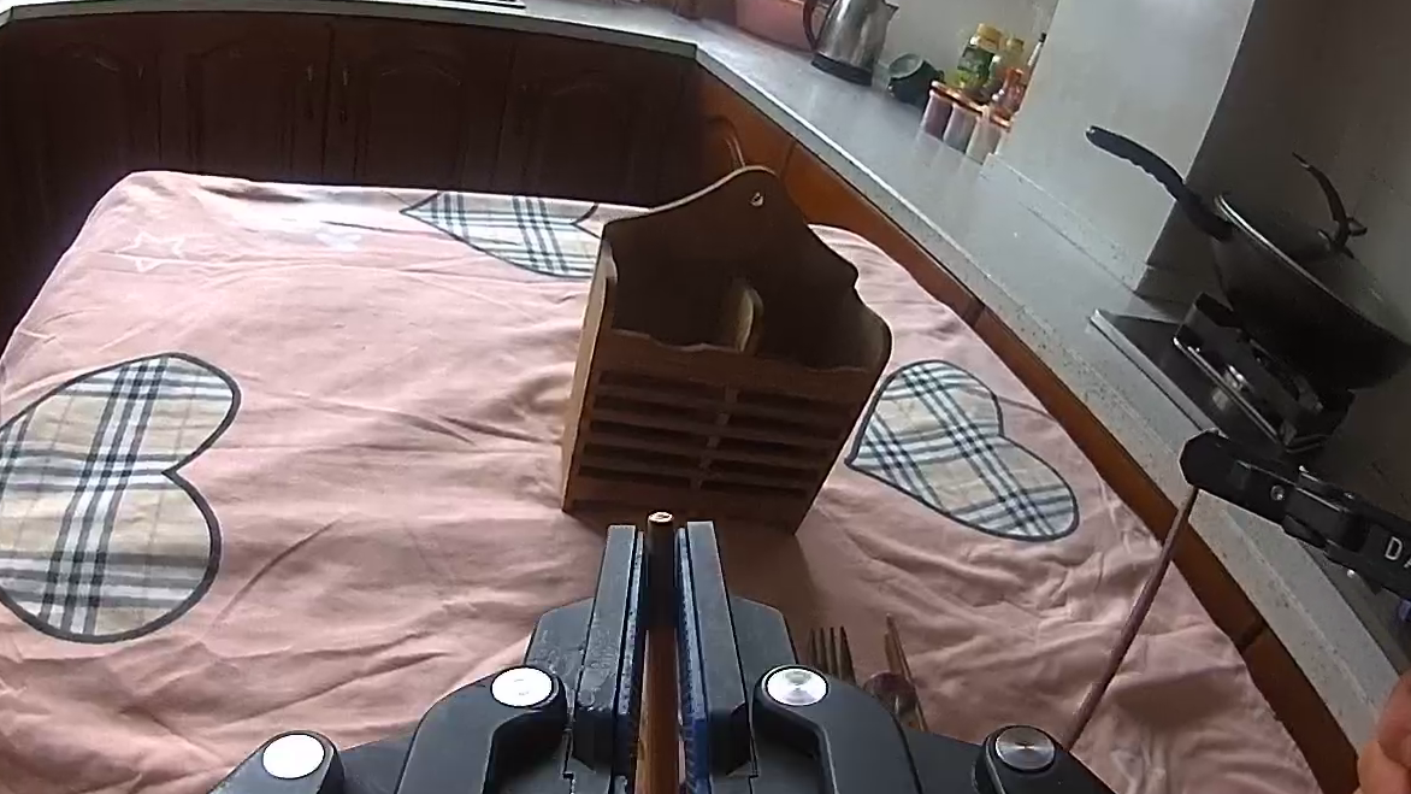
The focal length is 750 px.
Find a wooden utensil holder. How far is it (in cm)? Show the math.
Location: (684, 421)
Edge pixels: (584, 324), (877, 381)
Apparent span = √((877 − 584)² + (381 − 324)²) = 298 px
Physical span ≈ 15.1 cm
Distance = focal length × physical span ÷ apparent span = 750 × 15.1 ÷ 298 = 38.0 cm
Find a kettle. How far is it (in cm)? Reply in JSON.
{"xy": [857, 13], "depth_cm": 149.3}
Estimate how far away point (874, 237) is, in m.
0.93
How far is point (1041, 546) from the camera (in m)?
0.45
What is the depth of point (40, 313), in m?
0.40
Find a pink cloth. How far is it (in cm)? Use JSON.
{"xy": [383, 476], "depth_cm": 37.8}
